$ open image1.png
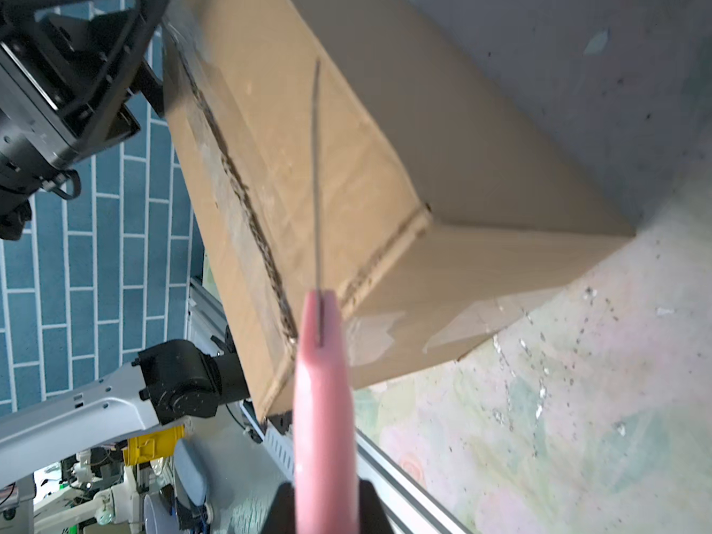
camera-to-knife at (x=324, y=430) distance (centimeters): 6.5
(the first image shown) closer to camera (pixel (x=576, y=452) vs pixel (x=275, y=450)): pixel (x=576, y=452)
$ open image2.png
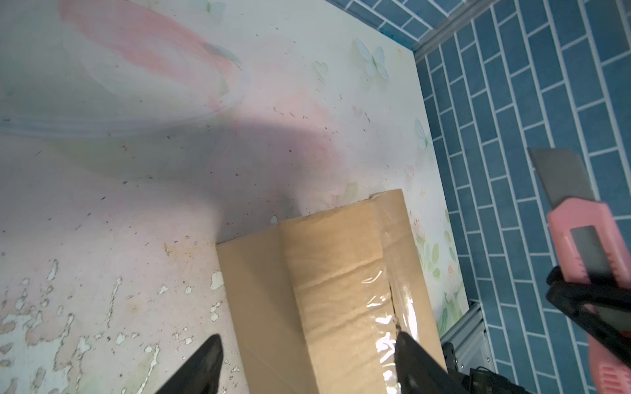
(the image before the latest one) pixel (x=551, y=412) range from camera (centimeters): 23.1
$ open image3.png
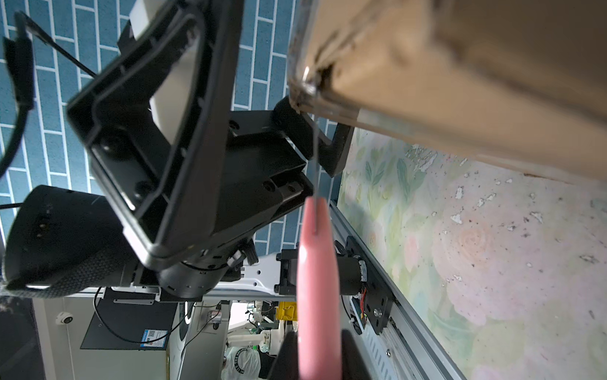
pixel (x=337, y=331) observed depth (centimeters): 6.7
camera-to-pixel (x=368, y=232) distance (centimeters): 45.7
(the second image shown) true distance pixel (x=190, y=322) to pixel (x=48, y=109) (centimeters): 22.8
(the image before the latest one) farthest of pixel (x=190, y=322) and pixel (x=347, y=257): pixel (x=190, y=322)
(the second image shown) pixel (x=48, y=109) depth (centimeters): 20.1
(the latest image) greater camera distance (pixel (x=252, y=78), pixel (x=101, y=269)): pixel (x=252, y=78)
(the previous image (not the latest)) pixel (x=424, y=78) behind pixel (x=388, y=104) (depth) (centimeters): 17.4
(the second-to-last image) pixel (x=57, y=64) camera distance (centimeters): 21.0
